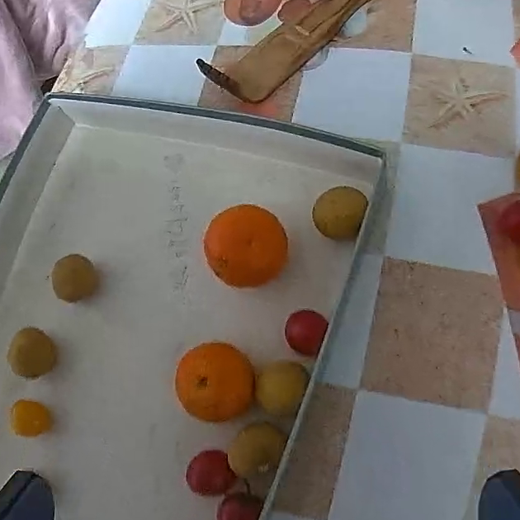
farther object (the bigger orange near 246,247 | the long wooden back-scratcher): the long wooden back-scratcher
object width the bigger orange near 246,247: 1.5 inches
